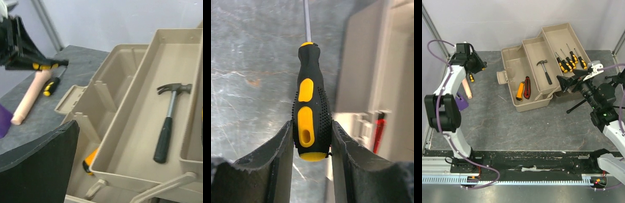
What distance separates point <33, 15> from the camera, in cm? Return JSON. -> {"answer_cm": 89.8}
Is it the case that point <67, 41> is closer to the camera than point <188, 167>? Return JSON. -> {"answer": false}
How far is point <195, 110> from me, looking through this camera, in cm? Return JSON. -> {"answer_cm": 26.6}
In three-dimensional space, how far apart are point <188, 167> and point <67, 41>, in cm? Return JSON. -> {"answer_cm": 85.1}
